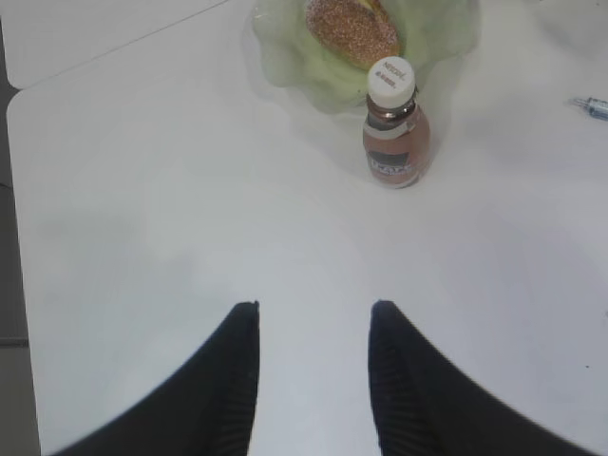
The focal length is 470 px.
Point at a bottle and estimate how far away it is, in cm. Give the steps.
Location: (395, 127)
Endpoints: (365, 122), (427, 122)
Size in pixels = 427 − 365 = 62 px
True size ≈ 5.1 cm
Depth = focal length × true size ÷ size in pixels = 470 × 5.1 ÷ 62 = 38.7 cm
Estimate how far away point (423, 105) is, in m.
0.48
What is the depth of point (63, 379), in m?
0.50
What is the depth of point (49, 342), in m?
0.51
